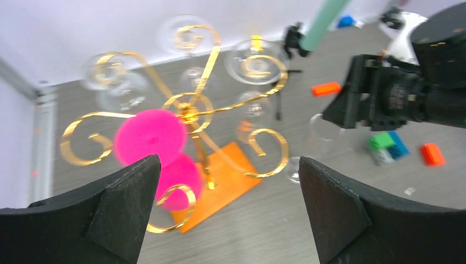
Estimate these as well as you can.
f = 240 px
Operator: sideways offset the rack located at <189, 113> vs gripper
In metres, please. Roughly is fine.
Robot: left: 0.05 m
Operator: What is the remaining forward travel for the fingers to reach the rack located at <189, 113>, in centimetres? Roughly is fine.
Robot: 11 cm
